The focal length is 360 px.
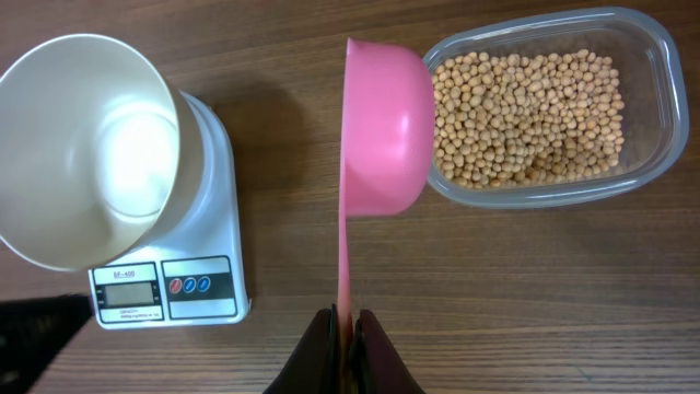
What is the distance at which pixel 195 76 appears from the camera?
348 mm

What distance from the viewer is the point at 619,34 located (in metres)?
0.225

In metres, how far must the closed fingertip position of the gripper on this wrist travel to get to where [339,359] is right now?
0.016

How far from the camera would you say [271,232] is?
0.325 m

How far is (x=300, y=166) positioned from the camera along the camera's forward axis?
0.324 meters

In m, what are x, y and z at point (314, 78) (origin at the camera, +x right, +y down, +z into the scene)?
(-0.029, -0.109, 0.327)

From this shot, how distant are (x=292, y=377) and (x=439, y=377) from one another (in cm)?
27.7

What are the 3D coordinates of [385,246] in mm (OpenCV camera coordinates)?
(34, 44, 307)

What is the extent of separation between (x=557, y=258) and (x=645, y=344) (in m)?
0.088

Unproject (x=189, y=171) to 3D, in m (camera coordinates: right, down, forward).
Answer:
(-0.111, -0.018, 0.252)

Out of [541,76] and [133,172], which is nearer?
[541,76]

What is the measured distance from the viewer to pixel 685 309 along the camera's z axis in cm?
26.6

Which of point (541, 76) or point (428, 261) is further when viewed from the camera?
point (428, 261)

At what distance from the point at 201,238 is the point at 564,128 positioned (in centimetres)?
30.4

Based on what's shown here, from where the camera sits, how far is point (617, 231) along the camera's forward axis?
0.909 ft

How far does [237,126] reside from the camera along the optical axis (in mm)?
337

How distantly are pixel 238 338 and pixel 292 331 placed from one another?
52 millimetres

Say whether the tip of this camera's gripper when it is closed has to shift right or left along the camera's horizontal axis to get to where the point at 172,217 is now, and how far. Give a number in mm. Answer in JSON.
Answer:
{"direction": "left", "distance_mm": 123}

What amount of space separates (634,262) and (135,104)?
42.8 cm

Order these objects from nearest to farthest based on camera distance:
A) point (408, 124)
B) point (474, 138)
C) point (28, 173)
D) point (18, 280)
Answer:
point (408, 124) < point (474, 138) < point (28, 173) < point (18, 280)

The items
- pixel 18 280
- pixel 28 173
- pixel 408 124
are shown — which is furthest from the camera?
pixel 18 280

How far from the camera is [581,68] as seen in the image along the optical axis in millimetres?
252

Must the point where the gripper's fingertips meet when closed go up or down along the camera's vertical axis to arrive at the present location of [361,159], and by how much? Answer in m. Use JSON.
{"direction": "up", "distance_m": 0.046}

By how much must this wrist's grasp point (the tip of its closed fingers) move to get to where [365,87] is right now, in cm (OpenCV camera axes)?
(0.6, -6.7, 0.9)

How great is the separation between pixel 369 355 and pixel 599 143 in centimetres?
26.6

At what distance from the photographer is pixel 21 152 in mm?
275

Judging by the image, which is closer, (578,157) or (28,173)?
(578,157)
